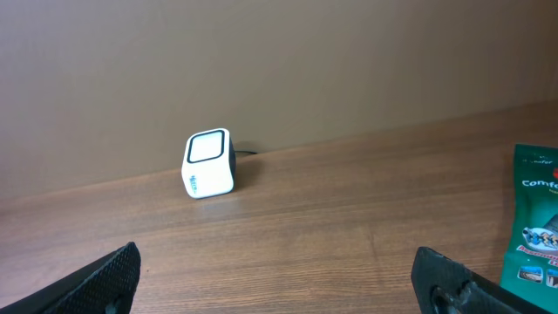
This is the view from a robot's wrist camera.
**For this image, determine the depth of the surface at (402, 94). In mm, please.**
576 millimetres

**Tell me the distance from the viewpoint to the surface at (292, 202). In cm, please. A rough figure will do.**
45 centimetres

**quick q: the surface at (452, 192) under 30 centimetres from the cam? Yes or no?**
no

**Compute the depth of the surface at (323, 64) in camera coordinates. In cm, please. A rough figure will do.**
56 centimetres

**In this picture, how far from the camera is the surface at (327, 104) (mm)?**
593 millimetres

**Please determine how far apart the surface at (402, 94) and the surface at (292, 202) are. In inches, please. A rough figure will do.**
13 inches

